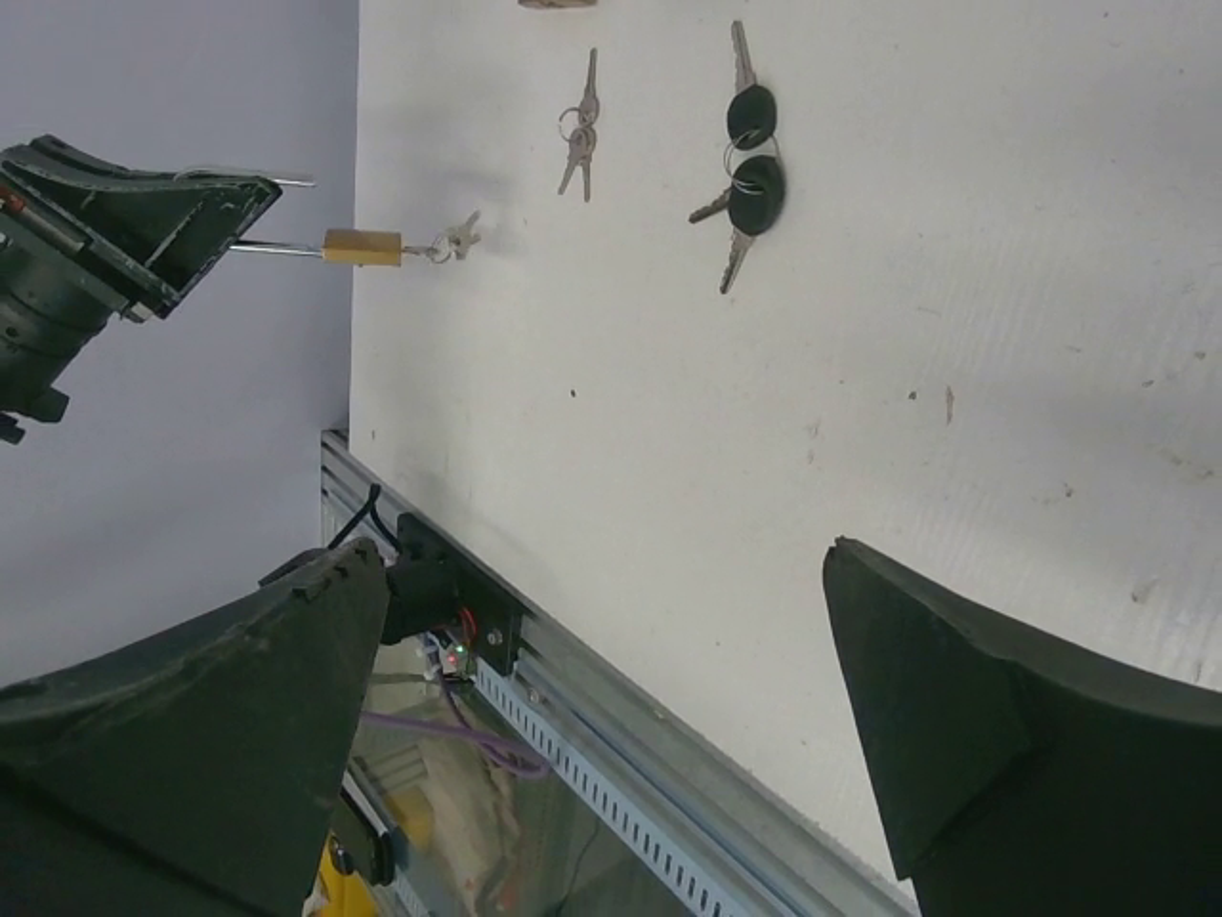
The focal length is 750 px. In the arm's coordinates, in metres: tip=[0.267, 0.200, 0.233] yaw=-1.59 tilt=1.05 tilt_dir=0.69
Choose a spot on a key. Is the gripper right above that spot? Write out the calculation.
Key: at (583, 138)
Spot straight below the gripper: (1022, 450)
Offset right in the picture ≈ -0.268 m
Offset up in the picture ≈ 0.165 m
Picture right, in the arm's axes = (cos(yaw), sin(yaw)) = (cos(-1.59), sin(-1.59)) = (-0.019, -1.000)
Picture up, in the arm's axes = (-sin(yaw), cos(yaw)) = (1.000, -0.019)
Move = offset right × picture right + offset up × picture up = -0.268 × (-0.019, -1.000) + 0.165 × (1.000, -0.019) = (0.170, 0.265) m
Goal = tip + move = (0.267, 0.200) + (0.170, 0.265) = (0.437, 0.465) m
Length of the move = √(0.170² + 0.265²) = 0.315 m
Lined up (within 0.02 m)? 0.315 ≥ 0.02, so no
